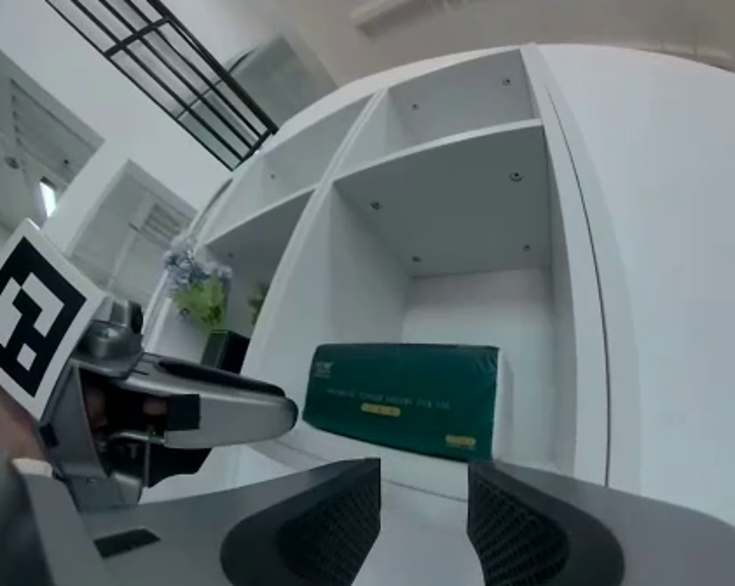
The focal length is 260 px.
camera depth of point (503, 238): 34.6 centimeters
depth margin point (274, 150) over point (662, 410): 55.5 centimeters
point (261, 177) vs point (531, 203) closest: Point (531, 203)
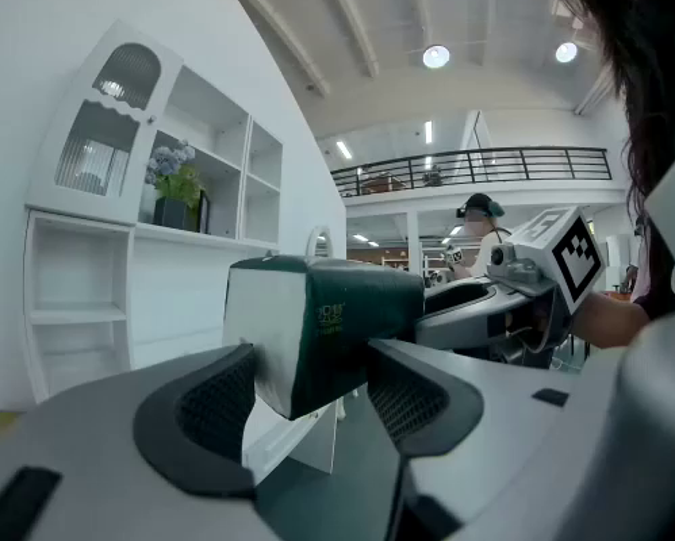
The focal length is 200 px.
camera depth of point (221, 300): 96.1 centimeters
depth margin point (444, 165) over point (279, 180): 334.7 centimeters
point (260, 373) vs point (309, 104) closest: Point (260, 373)
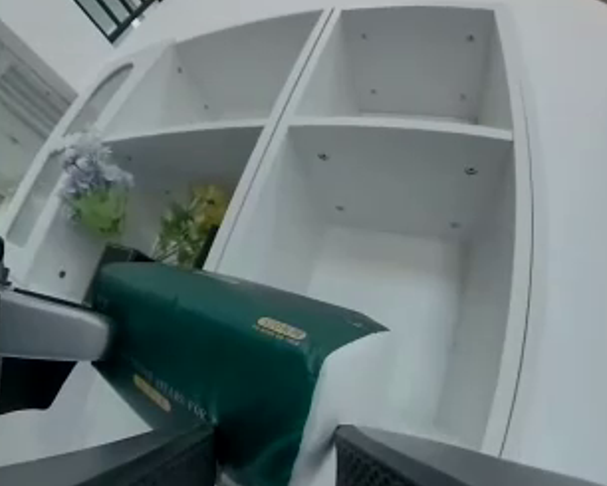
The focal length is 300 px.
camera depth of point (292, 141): 38.9 centimeters
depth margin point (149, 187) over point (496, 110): 26.2 centimeters
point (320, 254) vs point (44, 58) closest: Point (320, 254)
